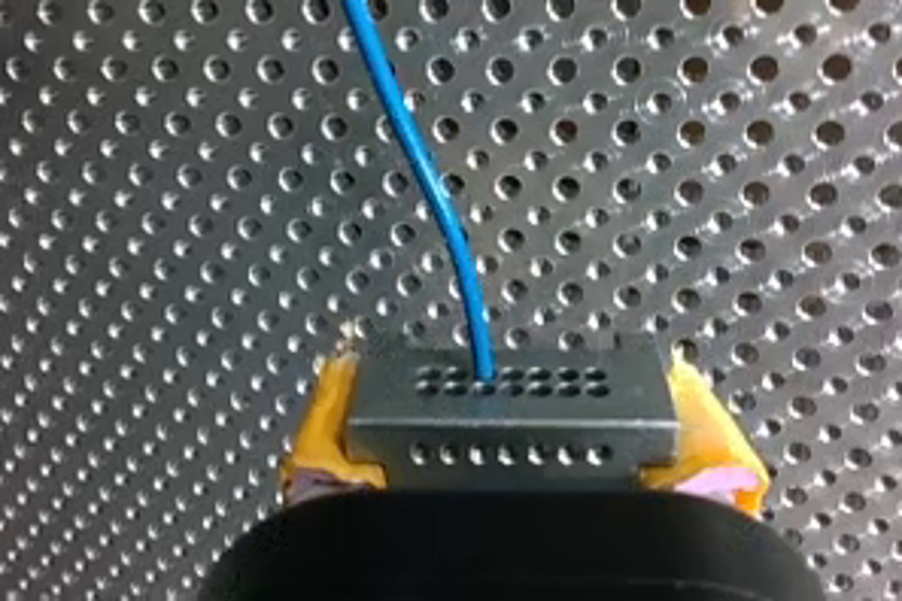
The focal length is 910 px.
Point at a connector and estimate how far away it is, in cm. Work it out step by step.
Position in the image: (511, 399)
Opposite edges: (350, 411), (672, 411)
Size in pixels = 672 - 350 = 322 px
Physical size ≈ 4.0 cm
Distance = focal length × physical size / size in pixels = 910 × 4.0 / 322 = 11.3 cm
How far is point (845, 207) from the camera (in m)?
0.285
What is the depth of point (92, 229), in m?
0.357
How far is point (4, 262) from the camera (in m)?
0.376
